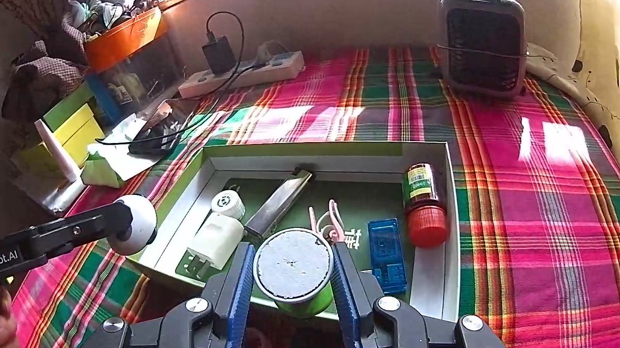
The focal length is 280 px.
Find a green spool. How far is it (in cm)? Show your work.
Position in the image: (295, 274)
Edges: (255, 281), (333, 266)
Span in the image = sqrt((333 - 255)**2 + (281 - 266)**2) = 79 px
Real span ~ 3.1 cm
Distance from the camera = focal length * real span / span in the image = 280 * 3.1 / 79 = 11.0 cm
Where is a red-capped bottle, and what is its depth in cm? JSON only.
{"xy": [424, 209], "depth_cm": 17.1}
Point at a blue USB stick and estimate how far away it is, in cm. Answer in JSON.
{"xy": [386, 253], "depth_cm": 17.4}
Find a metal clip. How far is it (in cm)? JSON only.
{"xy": [279, 202], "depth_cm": 23.9}
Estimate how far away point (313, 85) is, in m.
0.418
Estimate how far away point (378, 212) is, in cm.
21.7
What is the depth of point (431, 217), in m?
0.165
